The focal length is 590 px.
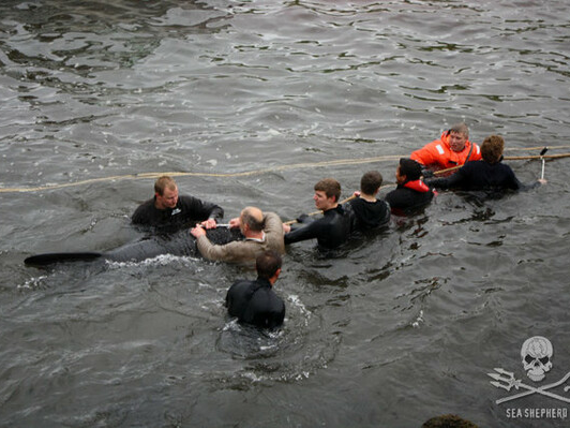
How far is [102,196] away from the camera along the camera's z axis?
33.1ft

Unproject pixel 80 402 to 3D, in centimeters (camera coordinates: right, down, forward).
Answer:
(-204, 188, 584)

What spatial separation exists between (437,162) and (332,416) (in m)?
6.20

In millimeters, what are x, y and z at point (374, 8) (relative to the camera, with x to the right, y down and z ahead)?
(3209, -7384, 21200)

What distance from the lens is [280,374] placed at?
6293 mm

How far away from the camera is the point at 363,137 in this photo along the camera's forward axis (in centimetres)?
1290

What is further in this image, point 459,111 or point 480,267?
point 459,111

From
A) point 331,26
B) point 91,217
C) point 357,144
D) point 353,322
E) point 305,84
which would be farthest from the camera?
point 331,26

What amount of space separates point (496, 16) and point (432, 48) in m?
4.00

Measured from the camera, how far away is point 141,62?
52.9ft

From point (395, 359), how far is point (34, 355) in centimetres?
399

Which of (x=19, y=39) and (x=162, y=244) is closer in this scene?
(x=162, y=244)

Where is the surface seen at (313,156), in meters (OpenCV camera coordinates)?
(0.58, -1.18, 12.04)

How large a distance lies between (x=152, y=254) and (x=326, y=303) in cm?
246

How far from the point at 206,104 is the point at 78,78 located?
11.4 ft

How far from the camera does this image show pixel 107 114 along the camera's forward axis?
1327 centimetres

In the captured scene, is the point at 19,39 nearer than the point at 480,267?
No

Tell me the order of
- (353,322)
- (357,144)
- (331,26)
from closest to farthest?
(353,322) → (357,144) → (331,26)

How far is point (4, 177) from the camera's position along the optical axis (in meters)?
10.6

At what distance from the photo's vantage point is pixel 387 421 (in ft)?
18.8

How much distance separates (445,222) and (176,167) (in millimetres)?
5110

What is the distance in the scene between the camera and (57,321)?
6946 millimetres

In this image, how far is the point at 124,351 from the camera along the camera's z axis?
21.6 feet
